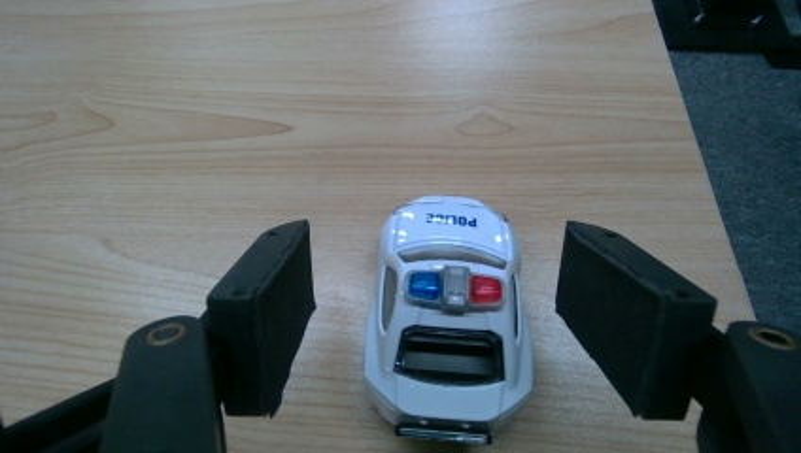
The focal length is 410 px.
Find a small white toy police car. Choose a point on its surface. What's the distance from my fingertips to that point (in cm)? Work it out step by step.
Where the fingertips would meet: at (432, 249), depth ≈ 11.2 cm
Small white toy police car: at (448, 363), depth ≈ 9.4 cm
Ahead = object depth - fingertip depth = 9.4 - 11.2 = -1.8 cm
Right of the fingertips ≈ 0.2 cm
Down from the fingertips ≈ 2.5 cm
Total distance = √(ahead² + right² + down²) = √((-1.8)² + 0.2² + 2.5²) = 3.1 cm
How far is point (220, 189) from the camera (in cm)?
14.7
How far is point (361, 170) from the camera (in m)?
0.149
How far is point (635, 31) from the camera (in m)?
0.178
